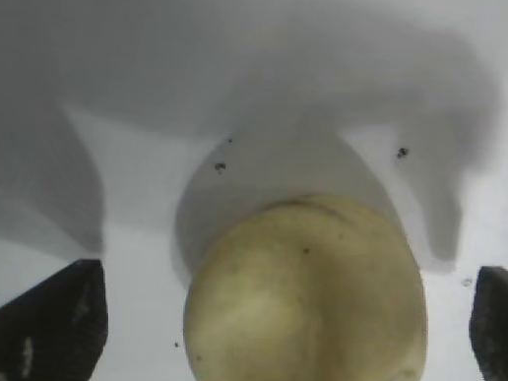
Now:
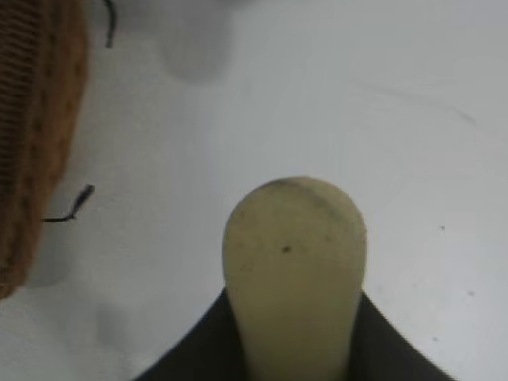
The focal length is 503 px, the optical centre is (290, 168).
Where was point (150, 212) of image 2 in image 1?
out of view
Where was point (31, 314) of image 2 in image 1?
out of view
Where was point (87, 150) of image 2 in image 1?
out of view
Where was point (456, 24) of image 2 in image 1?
out of view
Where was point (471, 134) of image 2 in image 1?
out of view
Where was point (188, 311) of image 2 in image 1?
out of view
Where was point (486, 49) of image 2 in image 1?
out of view
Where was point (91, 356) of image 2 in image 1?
out of view
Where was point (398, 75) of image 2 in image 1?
out of view
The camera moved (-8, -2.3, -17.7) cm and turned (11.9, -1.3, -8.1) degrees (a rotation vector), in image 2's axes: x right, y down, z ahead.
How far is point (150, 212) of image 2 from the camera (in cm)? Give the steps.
Same point in image 1: out of view, so can't triangulate
Depth by eye ≈ 31.3 cm
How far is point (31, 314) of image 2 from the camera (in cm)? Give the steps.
Same point in image 1: out of view, so can't triangulate
Depth by eye ≈ 32.2 cm
